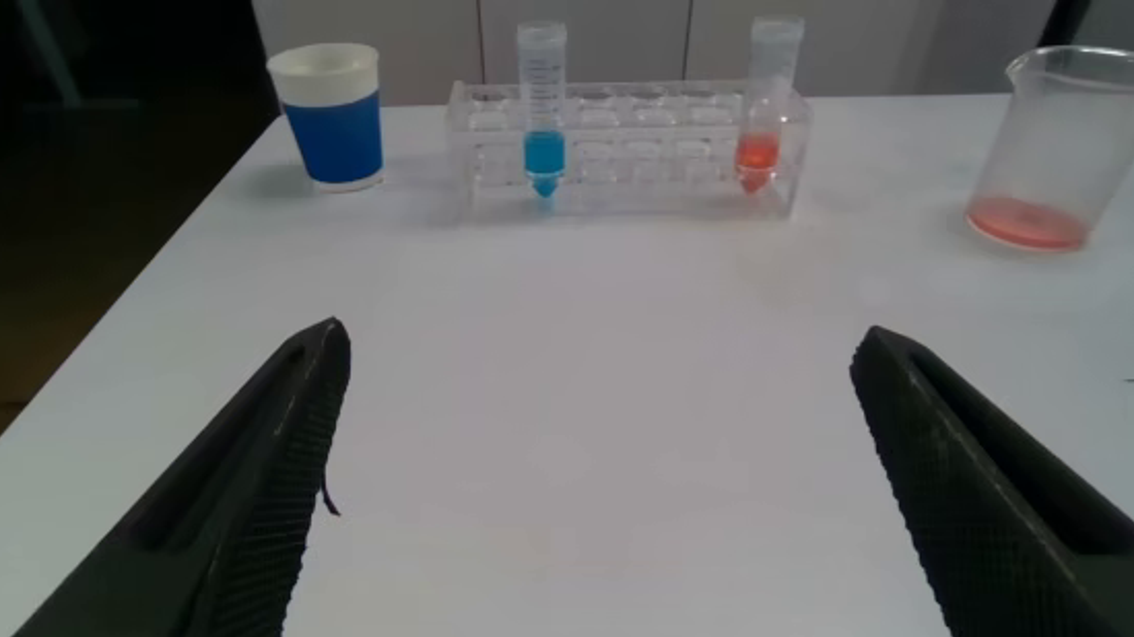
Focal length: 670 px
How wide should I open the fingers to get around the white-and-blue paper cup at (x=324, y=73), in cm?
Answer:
6.5 cm
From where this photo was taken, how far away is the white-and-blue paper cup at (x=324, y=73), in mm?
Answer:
449 mm
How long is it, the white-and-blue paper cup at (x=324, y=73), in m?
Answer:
0.109 m
